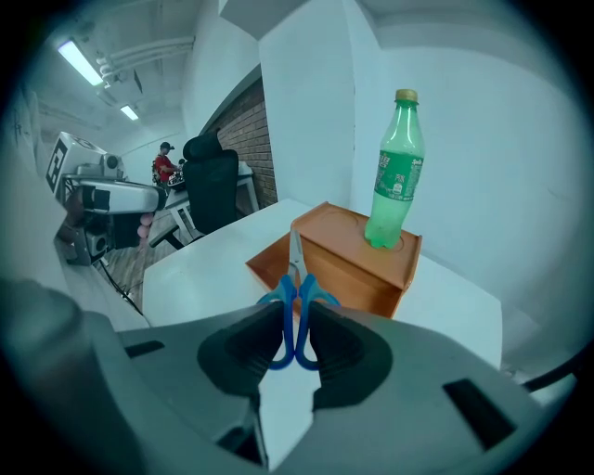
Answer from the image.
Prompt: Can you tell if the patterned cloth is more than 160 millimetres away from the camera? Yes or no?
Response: No patterned cloth in view

Prompt: what is distance of point (316,214) to the camera
I need it in mm. Leave out the unit.
Response: 334

